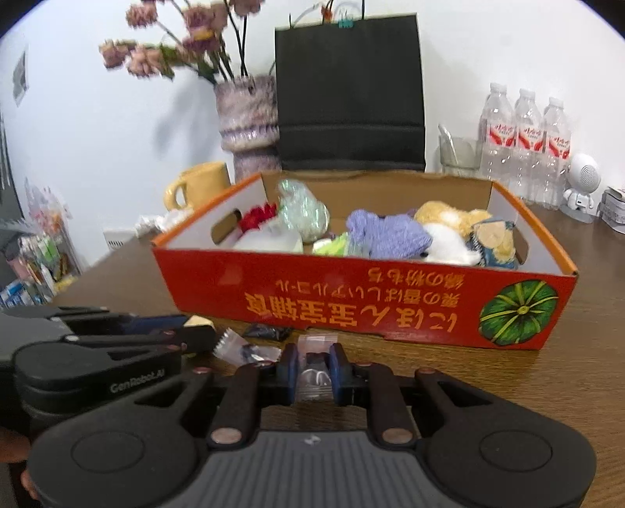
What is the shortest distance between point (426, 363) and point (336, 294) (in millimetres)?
79

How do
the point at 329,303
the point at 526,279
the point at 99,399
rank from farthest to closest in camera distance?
the point at 329,303 → the point at 526,279 → the point at 99,399

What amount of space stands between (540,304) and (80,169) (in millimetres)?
1475

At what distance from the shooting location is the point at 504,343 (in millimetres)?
178

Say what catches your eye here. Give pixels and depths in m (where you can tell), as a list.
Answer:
- clear wrapped sweet [250, 352]
- red cardboard box [352, 297]: 0.190 m
- black wrapped sweet [266, 332]: 0.219 m
- clear candy packet [313, 365]

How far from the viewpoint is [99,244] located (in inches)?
43.76

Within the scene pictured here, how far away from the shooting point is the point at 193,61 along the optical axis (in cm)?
41.5

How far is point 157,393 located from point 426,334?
175 mm

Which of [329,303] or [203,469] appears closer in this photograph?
[203,469]

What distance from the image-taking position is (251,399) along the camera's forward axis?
71 mm

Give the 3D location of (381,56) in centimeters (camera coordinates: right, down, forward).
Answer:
(10.7, -35.6, 35.0)

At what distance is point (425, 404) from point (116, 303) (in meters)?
0.339

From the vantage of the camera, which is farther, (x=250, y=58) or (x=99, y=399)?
(x=250, y=58)

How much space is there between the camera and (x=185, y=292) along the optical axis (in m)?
0.240

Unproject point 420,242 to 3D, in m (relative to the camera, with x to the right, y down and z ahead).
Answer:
(0.077, -0.028, 0.200)

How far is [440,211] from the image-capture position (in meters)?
0.256

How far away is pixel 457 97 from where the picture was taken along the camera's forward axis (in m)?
0.427

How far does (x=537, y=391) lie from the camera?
14.7cm
